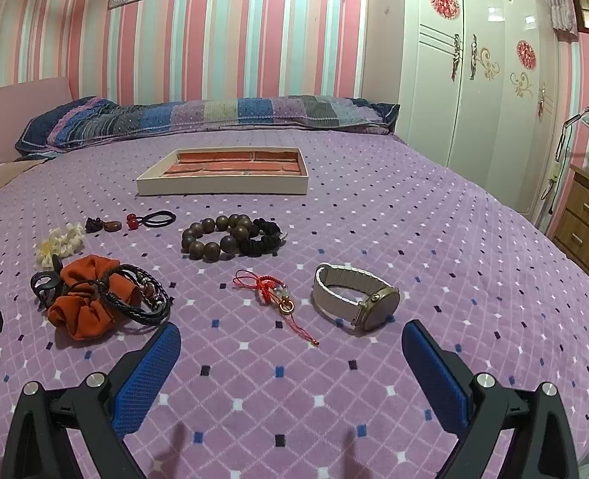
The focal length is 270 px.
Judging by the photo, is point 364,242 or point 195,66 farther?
point 195,66

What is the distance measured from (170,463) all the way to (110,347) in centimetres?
10.8

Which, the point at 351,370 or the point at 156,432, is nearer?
the point at 156,432

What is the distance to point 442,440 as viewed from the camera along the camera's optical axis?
0.122 meters

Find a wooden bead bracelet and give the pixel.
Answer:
(221, 235)

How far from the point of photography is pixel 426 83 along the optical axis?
1.135 metres

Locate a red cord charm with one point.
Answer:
[278,295]

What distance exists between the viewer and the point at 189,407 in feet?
0.468

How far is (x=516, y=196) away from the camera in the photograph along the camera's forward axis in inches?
60.36

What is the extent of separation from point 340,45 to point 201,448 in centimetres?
205.9

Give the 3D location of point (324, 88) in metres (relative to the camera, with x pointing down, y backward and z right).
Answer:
(-1.057, -1.664, 0.216)

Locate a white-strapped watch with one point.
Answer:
(355, 295)

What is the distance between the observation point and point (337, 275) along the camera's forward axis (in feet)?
0.832

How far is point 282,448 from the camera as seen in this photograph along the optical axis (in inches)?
5.01

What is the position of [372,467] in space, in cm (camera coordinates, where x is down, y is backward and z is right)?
(13.8, -11.5, 4.9)

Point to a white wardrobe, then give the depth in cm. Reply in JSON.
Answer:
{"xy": [476, 80], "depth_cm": 110.1}

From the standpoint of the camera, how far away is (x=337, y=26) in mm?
1416

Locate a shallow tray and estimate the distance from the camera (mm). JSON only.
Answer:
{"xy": [221, 186], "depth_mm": 462}

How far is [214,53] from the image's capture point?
1.442 meters

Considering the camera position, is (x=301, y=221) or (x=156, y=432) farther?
(x=301, y=221)

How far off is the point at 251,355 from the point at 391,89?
151.2 centimetres

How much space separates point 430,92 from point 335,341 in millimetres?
1483
